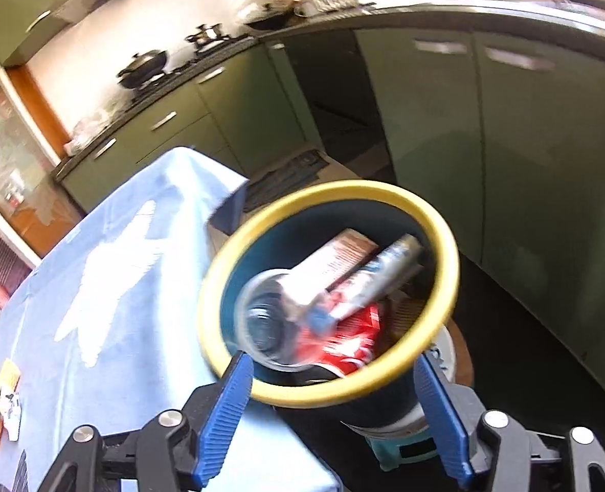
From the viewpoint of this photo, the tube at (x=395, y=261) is 27.1 cm away.
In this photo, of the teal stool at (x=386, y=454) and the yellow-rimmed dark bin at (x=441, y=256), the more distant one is the teal stool.
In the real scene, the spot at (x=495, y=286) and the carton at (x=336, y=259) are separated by 70.9 cm, point to point.
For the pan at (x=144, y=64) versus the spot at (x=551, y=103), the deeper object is the pan at (x=144, y=64).
